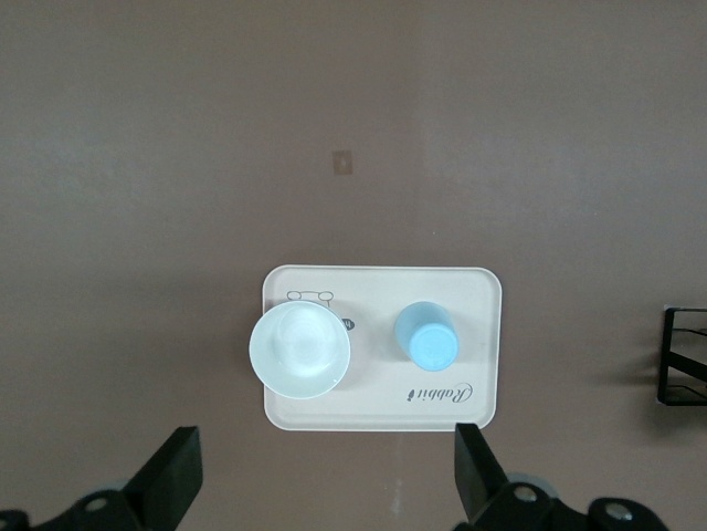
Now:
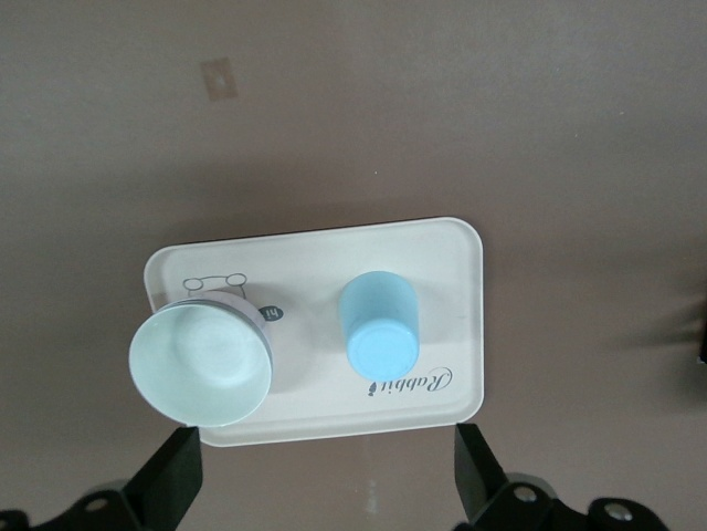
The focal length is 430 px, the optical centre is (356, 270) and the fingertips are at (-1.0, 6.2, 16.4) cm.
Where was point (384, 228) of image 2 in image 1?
[435, 270]
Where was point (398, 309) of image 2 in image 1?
[443, 322]
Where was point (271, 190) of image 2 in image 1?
[362, 236]
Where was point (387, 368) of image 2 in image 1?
[435, 360]
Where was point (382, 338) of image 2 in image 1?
[434, 336]
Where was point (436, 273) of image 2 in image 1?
[468, 308]
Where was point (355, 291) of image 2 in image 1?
[411, 311]
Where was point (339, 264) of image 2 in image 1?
[400, 293]
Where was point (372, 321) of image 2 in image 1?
[428, 324]
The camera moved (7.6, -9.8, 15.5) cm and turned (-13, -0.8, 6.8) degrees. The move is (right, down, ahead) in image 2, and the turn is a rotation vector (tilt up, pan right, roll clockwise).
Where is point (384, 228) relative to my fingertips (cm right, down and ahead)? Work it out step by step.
Same point in image 1: (435, 270)
Lens distortion: small
With the camera's turn undone = (435, 270) rotated by (13, 0.8, -6.8) degrees = (437, 161)
Parallax in y = 161 - 228 = -67 px
Pixels from centre = 161 - 270 = -109 px
Depth = (focal length · move down - pixels from centre · move ahead) / parallax = (430 · (-9.8) - (-109) · 15.5) / (-67) = (-4214 - (-1689.5)) / (-67) = -2524.5 / (-67) = 37.7 cm
Right of the camera = (x - centre x) · depth / focal length = (384 - 356) · 37.7 / 430 = 2.5 cm
Down from the camera = (y - centre y) · depth / focal length = (228 - 270) · 37.7 / 430 = -3.7 cm
From the fingertips = (right, down, depth) - fingertips = (2.5, -3.7, 37.7) - (-1.0, 6.2, 16.4) = (3.5, -9.9, 21.3) cm
Between the fingers? no
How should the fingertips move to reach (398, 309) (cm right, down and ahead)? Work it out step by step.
Same point in image 1: (443, 322)
Lens distortion: small
With the camera's turn undone = (443, 322) rotated by (13, 0.8, -6.8) degrees = (449, 213)
Parallax in y = 213 - 309 = -96 px
Pixels from centre = 213 - 270 = -57 px
Depth = (focal length · move down - pixels from centre · move ahead) / parallax = (430 · (-9.8) - (-57) · 15.5) / (-96) = (-4214 - (-883.5)) / (-96) = -3330.5 / (-96) = 34.7 cm
Right of the camera = (x - centre x) · depth / focal length = (398 - 356) · 34.7 / 430 = 3.4 cm
Down from the camera = (y - centre y) · depth / focal length = (309 - 270) · 34.7 / 430 = 3.1 cm
From the fingertips = (right, down, depth) - fingertips = (3.4, 3.1, 34.7) - (-1.0, 6.2, 16.4) = (4.4, -3.1, 18.3) cm
Between the fingers? no
